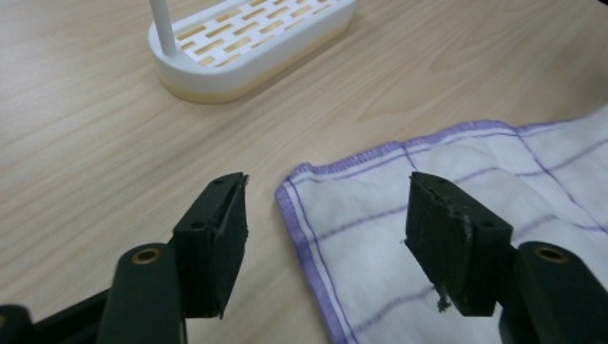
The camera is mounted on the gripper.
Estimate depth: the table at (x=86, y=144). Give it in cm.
16.6 cm.

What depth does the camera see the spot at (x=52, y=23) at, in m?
0.206 m.

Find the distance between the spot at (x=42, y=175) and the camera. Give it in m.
0.153 m.

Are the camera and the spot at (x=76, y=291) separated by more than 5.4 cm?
Yes.

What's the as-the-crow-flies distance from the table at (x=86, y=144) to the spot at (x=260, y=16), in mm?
141 mm.

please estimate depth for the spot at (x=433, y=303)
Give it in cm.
15.0 cm.

